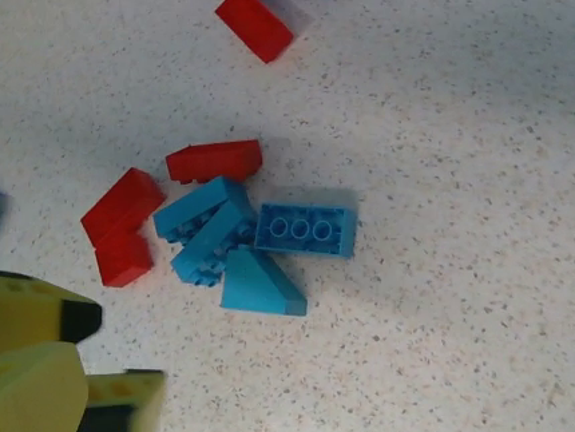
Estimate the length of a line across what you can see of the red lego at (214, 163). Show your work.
Real size ≈ 6.9 cm
Opposite edges: (169, 167), (261, 159)
Apparent size = √((261 − 169)² + (167 − 159)²) = 92 px
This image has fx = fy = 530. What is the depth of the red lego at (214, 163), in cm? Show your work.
Depth = focal length × real size / apparent size = 530 × 6.9 / 92 = 39.8 cm
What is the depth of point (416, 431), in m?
0.304
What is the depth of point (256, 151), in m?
0.388
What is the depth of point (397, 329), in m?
0.324
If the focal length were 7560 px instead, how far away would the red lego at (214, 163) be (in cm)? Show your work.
Depth = focal length × real size / apparent size = 7560 × 6.9 / 92 = 567.0 cm
